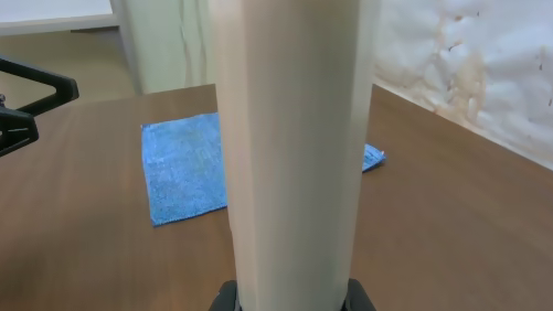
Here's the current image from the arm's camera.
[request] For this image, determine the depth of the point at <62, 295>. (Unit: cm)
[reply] 32.4 cm or so.
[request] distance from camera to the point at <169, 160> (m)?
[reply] I'd say 0.530 m.
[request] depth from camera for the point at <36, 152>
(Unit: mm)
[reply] Depth: 592 mm.
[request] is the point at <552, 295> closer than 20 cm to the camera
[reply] Nope
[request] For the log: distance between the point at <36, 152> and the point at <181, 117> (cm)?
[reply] Close to 23.8 cm.
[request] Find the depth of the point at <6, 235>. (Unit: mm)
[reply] That's 405 mm.
